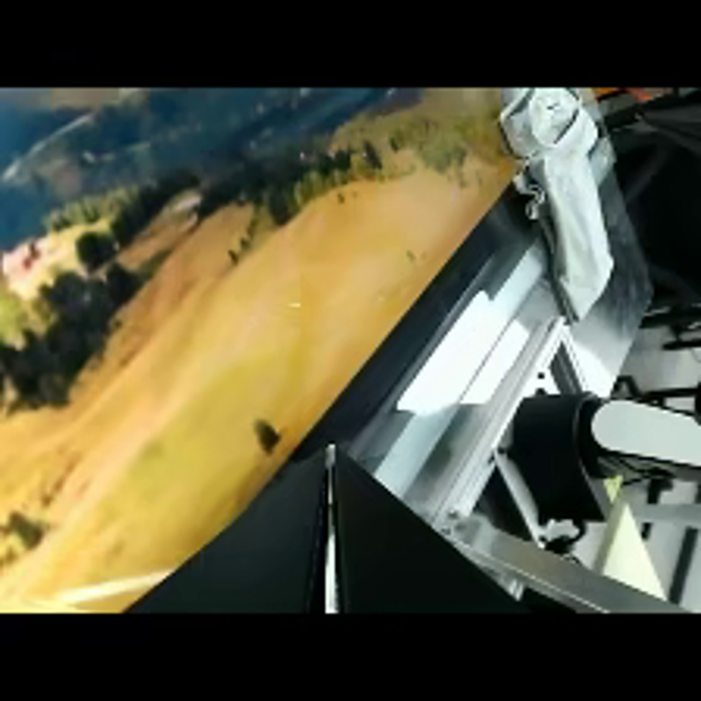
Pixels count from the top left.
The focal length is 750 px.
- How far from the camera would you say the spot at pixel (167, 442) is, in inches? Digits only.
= 19.9
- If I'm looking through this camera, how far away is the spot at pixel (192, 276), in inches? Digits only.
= 20.8
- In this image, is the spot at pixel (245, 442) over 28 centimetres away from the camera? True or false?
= true
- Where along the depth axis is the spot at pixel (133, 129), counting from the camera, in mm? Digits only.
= 504
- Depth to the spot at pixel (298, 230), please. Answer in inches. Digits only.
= 24.2
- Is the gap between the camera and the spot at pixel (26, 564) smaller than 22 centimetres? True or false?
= false
